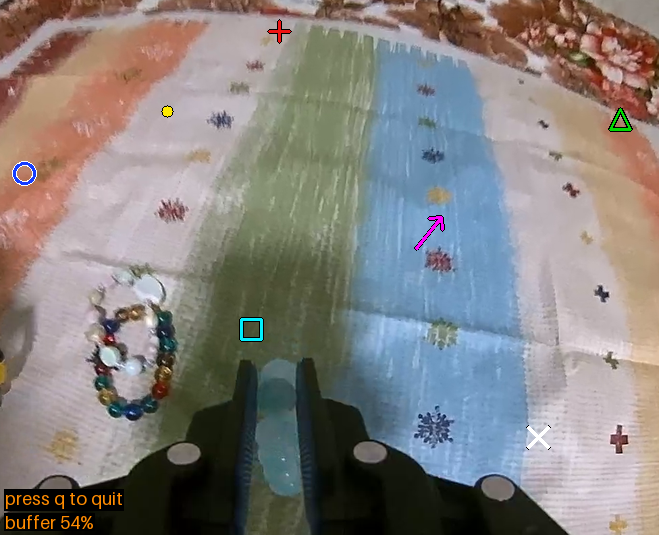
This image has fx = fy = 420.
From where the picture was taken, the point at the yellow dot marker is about 35 centimeters away.
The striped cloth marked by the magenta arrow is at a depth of 31 centimeters.
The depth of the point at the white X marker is 21 centimeters.
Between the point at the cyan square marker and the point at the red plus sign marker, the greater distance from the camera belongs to the point at the red plus sign marker.
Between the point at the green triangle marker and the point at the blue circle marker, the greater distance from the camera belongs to the point at the green triangle marker.
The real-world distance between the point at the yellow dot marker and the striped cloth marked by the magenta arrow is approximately 26 centimeters.
